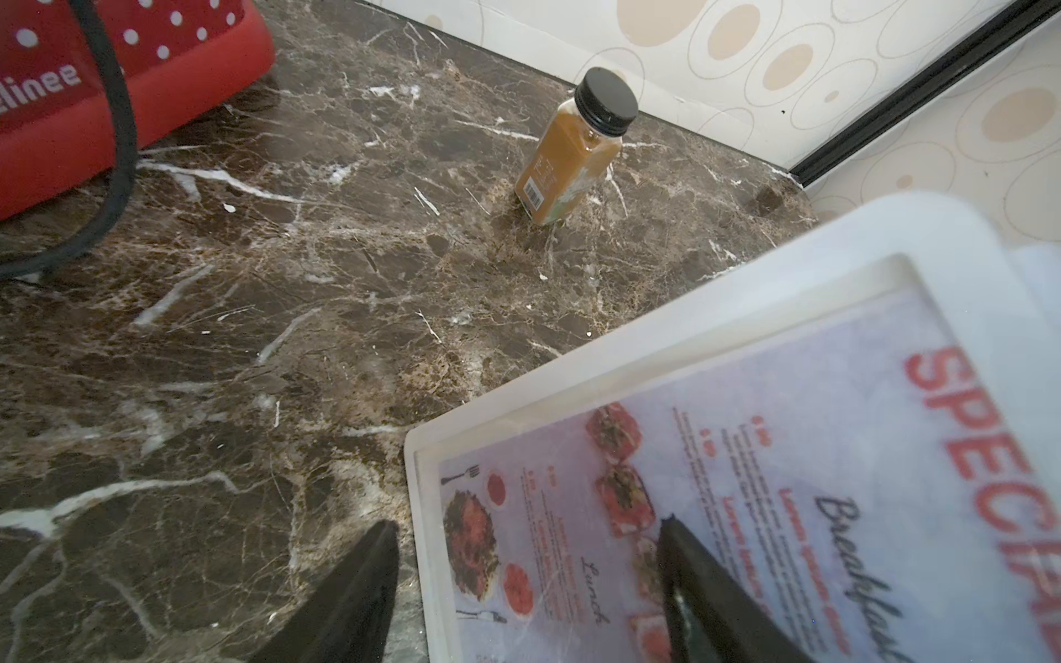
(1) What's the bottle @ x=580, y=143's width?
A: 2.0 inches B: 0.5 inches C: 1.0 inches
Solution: A
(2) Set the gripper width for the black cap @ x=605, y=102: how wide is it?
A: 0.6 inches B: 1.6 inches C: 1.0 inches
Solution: B
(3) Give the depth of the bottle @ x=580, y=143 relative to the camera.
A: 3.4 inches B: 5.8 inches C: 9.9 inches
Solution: C
